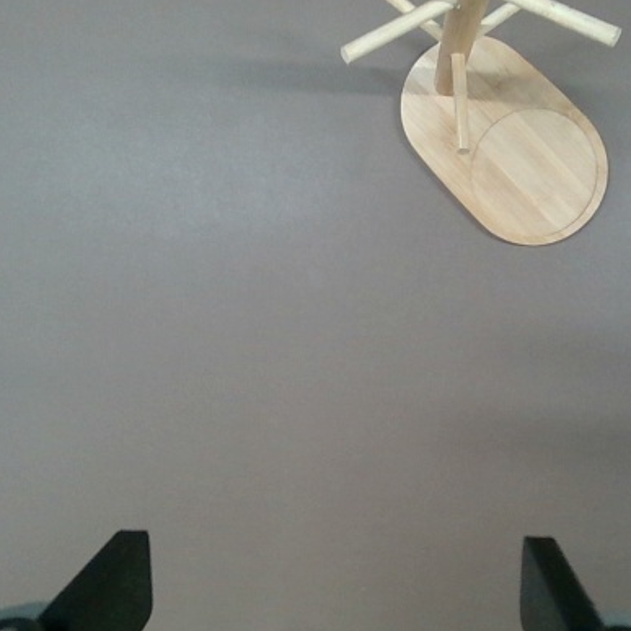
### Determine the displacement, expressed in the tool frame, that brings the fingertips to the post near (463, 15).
Right 64 millimeters / up 237 millimeters / forward 246 millimeters.

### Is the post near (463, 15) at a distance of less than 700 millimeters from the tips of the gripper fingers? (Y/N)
Y.

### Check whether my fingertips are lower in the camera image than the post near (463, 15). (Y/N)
Y.

